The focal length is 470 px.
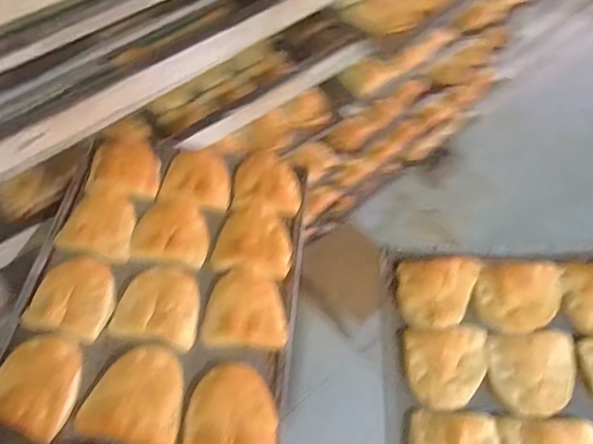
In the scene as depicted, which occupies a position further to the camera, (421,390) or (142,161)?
(142,161)

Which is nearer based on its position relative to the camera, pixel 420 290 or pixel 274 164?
pixel 420 290

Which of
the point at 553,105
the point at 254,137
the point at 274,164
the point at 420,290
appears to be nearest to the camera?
the point at 420,290

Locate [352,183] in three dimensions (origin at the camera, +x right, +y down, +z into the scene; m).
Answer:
(0.148, -0.100, 1.314)

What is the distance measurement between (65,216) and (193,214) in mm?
174

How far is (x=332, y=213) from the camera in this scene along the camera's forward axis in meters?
1.362

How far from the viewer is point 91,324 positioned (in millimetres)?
509

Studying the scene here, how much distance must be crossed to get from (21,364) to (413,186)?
1.706 meters

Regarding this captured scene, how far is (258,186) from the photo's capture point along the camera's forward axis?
0.670 metres

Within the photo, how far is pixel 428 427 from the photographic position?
20.09 inches

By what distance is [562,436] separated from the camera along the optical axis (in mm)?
493

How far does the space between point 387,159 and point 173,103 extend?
0.643 m

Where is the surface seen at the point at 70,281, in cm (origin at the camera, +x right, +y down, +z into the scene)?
(-27.1, 7.1, 53.3)

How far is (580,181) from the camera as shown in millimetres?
1768

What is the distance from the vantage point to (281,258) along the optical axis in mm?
603

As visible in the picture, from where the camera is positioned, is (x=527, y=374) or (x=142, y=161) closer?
(x=527, y=374)

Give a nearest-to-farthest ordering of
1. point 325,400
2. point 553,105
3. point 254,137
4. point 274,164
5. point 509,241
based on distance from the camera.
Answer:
point 274,164 < point 254,137 < point 325,400 < point 509,241 < point 553,105

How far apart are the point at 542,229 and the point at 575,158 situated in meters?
0.304

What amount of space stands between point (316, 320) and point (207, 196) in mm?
933

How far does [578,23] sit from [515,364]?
69.71 inches

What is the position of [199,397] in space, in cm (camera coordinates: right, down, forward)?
(-10.4, 18.7, 47.2)

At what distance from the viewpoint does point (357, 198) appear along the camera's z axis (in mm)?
1401

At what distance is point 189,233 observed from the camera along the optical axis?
605 mm
